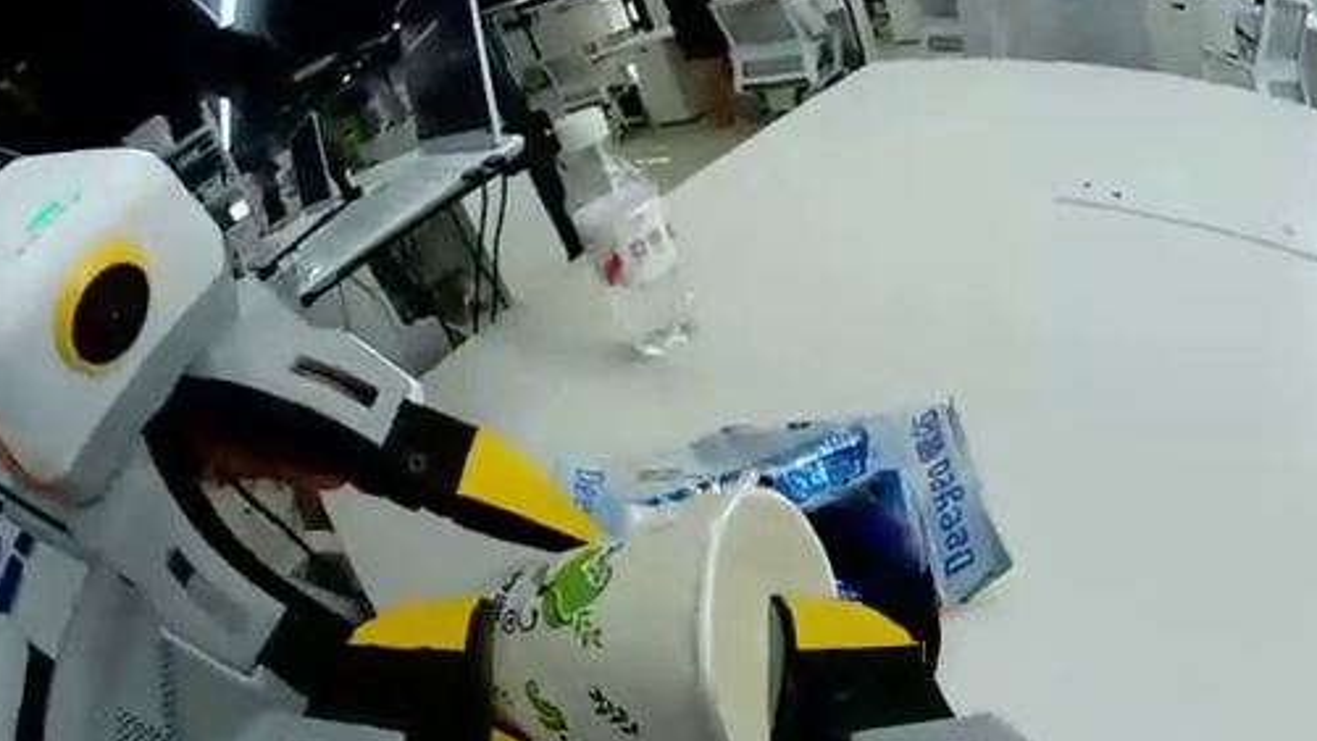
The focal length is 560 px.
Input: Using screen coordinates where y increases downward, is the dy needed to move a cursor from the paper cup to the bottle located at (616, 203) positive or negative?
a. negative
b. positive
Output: a.
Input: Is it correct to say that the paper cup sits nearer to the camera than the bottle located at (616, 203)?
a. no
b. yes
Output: b.
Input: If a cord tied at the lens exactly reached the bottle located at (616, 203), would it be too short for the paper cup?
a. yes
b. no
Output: b.
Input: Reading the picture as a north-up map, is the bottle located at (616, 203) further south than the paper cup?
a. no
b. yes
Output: a.
